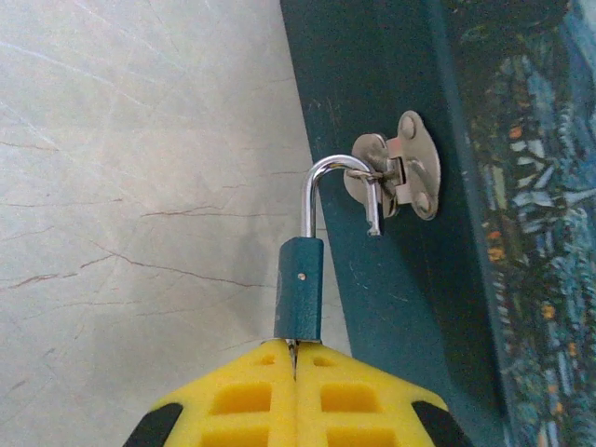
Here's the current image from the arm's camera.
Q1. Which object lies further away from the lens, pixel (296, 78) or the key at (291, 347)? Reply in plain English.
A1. Pixel (296, 78) is further.

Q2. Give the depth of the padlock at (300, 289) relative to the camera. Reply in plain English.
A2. Depth: 8.8 centimeters.

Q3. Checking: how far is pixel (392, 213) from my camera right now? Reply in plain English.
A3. 9.1 centimeters or so.

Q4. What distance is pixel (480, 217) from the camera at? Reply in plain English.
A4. Depth: 7.0 centimeters.

